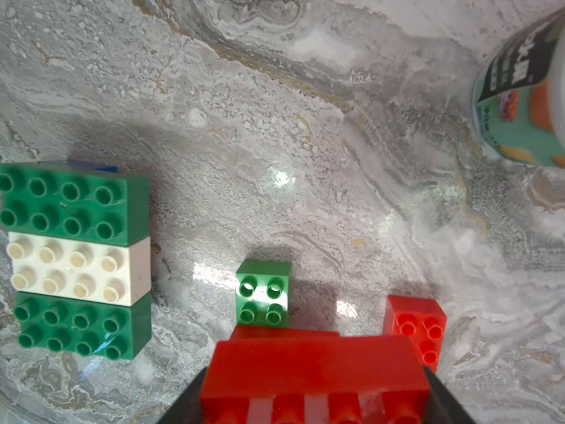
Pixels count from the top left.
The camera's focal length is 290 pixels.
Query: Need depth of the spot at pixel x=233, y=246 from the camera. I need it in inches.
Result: 7.5in.
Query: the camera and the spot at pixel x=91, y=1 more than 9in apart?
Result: No.
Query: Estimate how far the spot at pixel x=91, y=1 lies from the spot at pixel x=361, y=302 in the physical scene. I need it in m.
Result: 0.227m.
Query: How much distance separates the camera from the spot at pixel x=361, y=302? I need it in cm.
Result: 18.5cm.
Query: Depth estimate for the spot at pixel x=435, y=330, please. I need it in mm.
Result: 160mm.
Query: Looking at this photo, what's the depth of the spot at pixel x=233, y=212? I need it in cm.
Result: 18.5cm.
